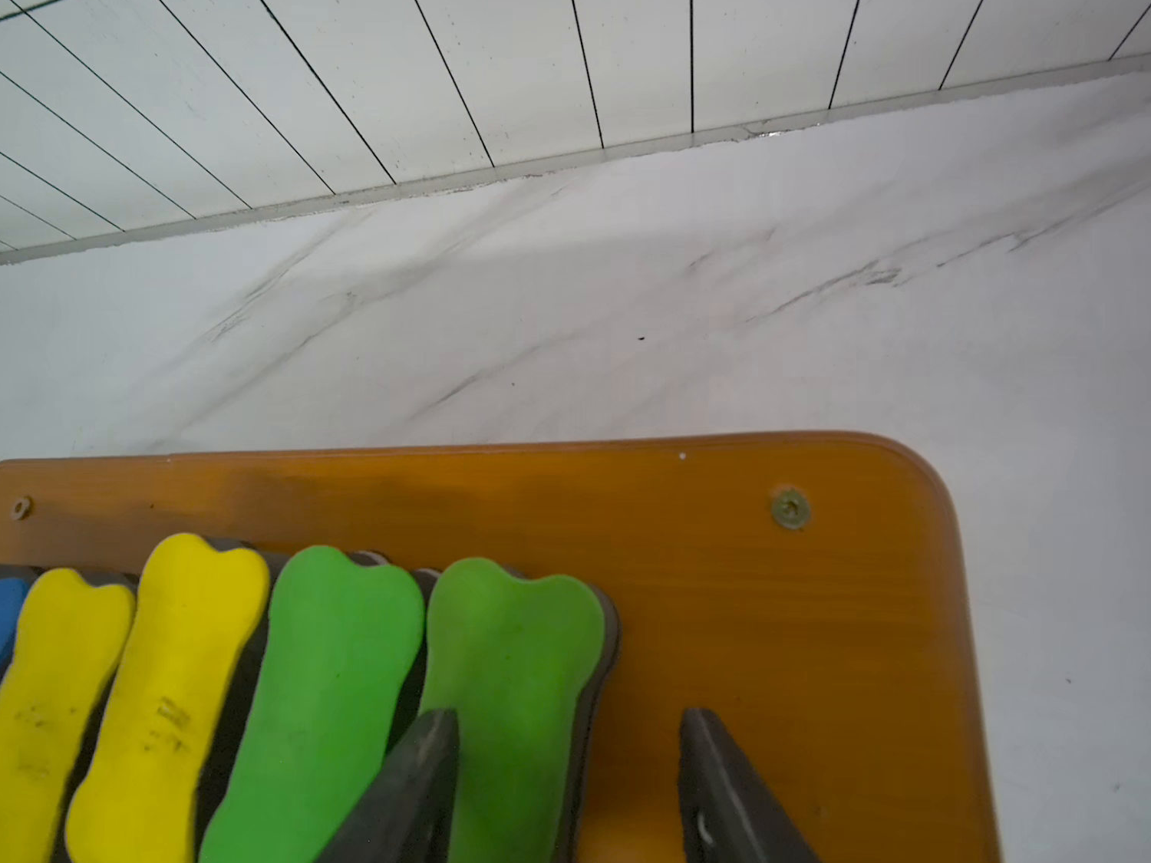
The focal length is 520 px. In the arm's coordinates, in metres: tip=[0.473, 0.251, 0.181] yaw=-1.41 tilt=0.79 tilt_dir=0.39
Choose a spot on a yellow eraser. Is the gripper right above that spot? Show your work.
Yellow eraser: pixel (205, 589)
Spot straight below the gripper: (569, 739)
Gap right in the image ≈ -0.088 m
Gap up in the image ≈ 0.025 m
Image right, in the arm's axes = (cos(yaw), sin(yaw)) = (cos(-1.41), sin(-1.41)) = (0.160, -0.987)
Image up, in the arm's axes = (-sin(yaw), cos(yaw)) = (0.987, 0.160)
Move = gap right · image right + gap up · image up = -0.088 · (0.160, -0.987) + 0.025 · (0.987, 0.160) = (0.011, 0.091) m
Goal = tip + move = (0.473, 0.251) + (0.011, 0.091) = (0.484, 0.342) m
Distance to move = √(0.011² + 0.091²) = 0.092 m
Lined up (within 0.02 m)? 0.092 ≥ 0.02, so no
